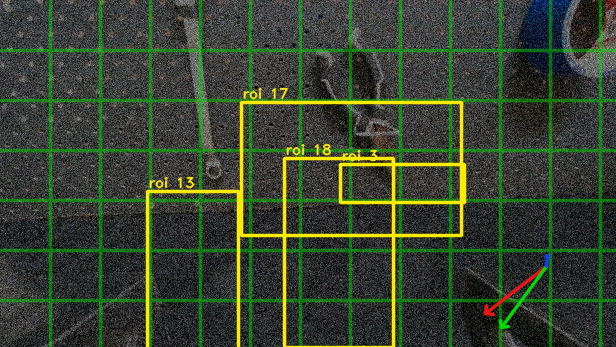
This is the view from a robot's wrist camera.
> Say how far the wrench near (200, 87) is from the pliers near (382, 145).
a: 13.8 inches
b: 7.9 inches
b
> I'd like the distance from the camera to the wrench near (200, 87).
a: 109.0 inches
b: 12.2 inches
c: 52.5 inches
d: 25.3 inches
b
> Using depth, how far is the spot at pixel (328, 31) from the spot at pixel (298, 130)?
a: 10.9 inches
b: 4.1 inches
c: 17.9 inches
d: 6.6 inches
b
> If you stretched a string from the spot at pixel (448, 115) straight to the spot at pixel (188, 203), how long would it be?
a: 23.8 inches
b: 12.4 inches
b
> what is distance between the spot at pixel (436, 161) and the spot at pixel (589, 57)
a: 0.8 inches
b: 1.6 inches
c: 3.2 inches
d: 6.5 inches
d
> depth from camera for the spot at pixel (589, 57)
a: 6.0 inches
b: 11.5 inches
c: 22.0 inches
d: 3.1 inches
b
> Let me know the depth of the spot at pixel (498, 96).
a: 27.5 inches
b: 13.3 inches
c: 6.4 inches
b
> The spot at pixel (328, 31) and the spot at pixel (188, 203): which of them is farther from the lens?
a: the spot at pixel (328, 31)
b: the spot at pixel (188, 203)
b
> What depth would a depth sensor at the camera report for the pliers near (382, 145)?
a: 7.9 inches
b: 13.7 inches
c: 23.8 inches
b
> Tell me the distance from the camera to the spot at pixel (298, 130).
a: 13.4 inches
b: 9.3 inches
a
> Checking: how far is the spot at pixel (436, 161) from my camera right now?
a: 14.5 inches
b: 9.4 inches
a
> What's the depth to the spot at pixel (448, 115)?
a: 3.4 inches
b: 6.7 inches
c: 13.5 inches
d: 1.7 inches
c
